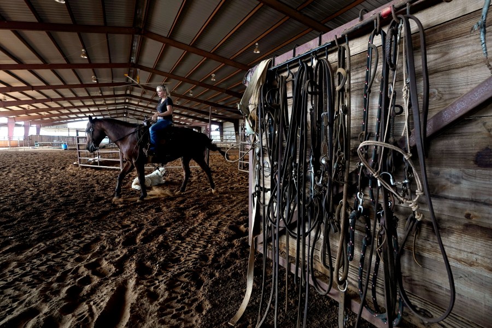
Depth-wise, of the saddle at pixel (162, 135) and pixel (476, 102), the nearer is pixel (476, 102).
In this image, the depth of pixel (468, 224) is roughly 4.8 ft.
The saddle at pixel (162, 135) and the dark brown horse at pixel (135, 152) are 1.7 ft apart.
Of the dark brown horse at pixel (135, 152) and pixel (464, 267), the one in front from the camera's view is pixel (464, 267).
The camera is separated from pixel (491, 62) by 4.6 ft.
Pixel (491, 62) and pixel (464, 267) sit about 3.9 ft from each other.
